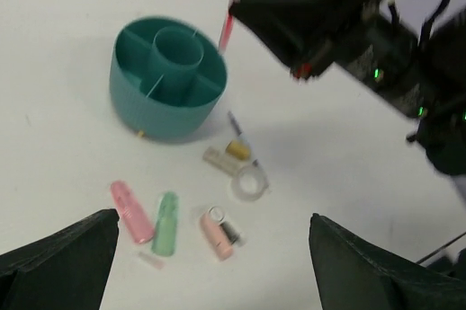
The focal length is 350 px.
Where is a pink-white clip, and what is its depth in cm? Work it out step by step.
Location: (130, 211)
Edges: (114, 181), (148, 241)
Size in the image = sqrt((148 - 114)^2 + (241 - 181)^2) = 69 px
True size ≈ 8.7 cm
Distance from the camera = focal length * true size / size in the image = 350 * 8.7 / 69 = 44.1 cm
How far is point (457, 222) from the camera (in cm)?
68.3
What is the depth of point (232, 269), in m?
0.469
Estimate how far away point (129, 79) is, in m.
0.490
